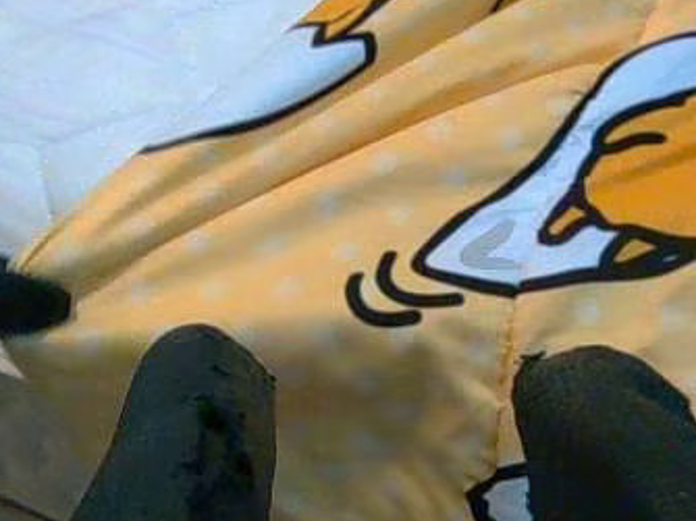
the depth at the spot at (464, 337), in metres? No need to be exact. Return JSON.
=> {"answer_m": 0.33}
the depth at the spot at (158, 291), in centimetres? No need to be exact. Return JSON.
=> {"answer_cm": 36}
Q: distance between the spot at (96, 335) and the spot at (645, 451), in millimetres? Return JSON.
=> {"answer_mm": 302}
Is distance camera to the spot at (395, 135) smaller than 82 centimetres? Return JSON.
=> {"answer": true}
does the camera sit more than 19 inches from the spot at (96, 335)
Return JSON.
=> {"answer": false}
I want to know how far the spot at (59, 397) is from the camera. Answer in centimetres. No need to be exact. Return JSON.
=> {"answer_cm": 37}
